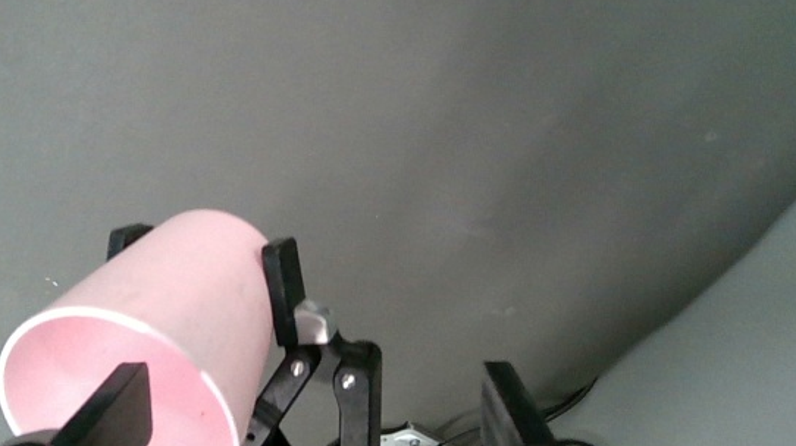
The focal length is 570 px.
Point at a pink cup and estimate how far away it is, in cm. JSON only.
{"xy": [178, 304], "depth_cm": 17.7}
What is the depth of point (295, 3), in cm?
53.7
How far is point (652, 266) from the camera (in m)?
0.727
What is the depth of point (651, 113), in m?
0.616
